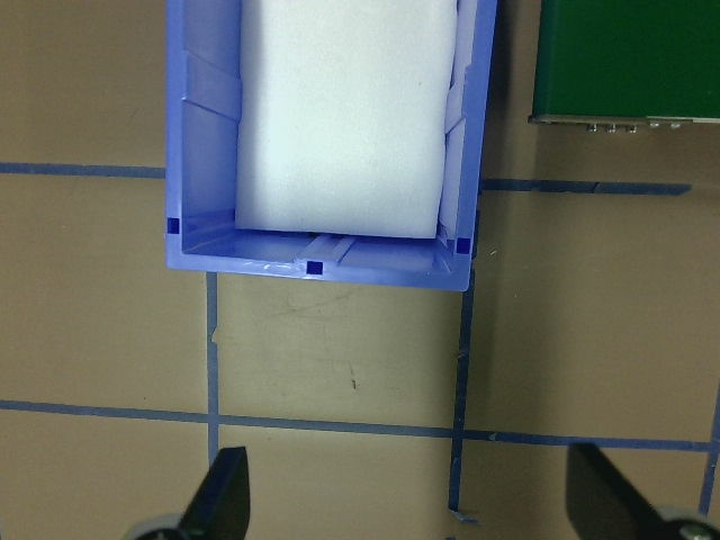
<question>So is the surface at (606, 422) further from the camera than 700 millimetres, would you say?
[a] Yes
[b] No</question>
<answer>b</answer>
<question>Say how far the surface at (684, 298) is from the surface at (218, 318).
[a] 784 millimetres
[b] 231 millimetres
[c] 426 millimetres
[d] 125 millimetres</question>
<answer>c</answer>
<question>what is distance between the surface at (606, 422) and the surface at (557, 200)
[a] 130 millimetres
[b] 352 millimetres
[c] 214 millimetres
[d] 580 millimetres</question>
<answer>c</answer>
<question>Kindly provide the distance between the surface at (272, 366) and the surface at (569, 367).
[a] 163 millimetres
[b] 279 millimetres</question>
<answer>b</answer>
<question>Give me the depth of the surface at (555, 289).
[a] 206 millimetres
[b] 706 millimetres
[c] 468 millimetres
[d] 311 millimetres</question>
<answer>c</answer>
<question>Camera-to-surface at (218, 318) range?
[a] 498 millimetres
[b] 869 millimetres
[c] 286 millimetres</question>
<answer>a</answer>
